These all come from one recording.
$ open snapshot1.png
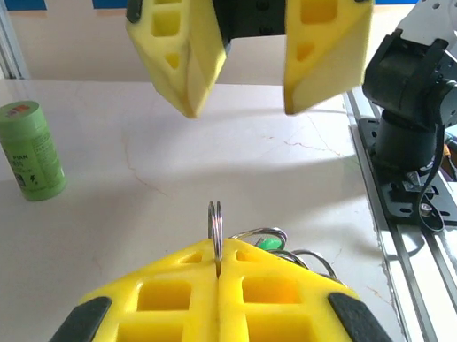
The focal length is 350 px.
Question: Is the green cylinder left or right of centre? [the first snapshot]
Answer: left

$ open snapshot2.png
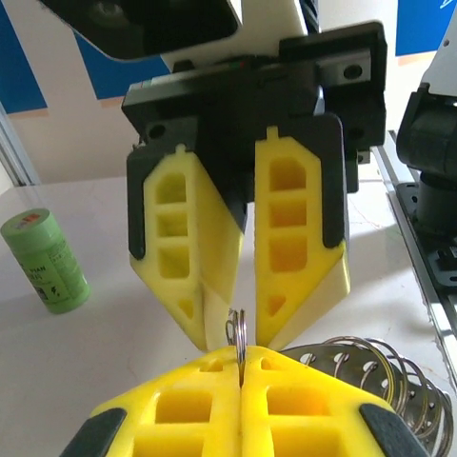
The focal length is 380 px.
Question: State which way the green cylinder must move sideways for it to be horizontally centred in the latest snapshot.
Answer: right

